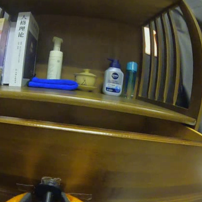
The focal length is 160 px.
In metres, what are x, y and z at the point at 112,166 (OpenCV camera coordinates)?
(0.013, 0.065, 0.131)

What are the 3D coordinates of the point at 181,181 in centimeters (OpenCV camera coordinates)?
(10.8, 9.8, 15.4)

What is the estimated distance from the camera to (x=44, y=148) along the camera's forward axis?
0.387 ft

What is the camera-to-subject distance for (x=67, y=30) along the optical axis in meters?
0.57

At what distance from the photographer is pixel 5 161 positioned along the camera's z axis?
0.367 ft

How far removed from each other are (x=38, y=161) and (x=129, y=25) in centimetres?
68.4

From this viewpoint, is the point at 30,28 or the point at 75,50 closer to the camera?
the point at 30,28

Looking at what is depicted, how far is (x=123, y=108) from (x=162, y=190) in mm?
160

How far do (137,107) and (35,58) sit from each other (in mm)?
413

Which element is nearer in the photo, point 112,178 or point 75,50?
point 112,178

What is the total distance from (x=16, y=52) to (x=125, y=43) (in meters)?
0.42

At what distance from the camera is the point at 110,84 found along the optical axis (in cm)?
52.2

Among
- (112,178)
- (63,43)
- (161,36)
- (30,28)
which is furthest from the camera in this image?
(63,43)

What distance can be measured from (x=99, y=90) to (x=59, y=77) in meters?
0.17

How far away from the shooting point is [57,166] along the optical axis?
0.400ft

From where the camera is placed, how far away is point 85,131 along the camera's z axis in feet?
0.41

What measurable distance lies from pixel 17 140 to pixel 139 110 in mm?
213

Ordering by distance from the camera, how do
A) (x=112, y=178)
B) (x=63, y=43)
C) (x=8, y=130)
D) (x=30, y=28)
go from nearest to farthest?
(x=8, y=130), (x=112, y=178), (x=30, y=28), (x=63, y=43)

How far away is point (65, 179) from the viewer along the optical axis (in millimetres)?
124

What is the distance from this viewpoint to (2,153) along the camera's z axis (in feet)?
0.36

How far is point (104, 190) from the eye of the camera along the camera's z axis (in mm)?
133

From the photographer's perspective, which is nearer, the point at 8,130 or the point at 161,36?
the point at 8,130

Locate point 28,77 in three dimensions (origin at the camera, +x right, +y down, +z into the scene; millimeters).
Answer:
(-209, -88, 441)
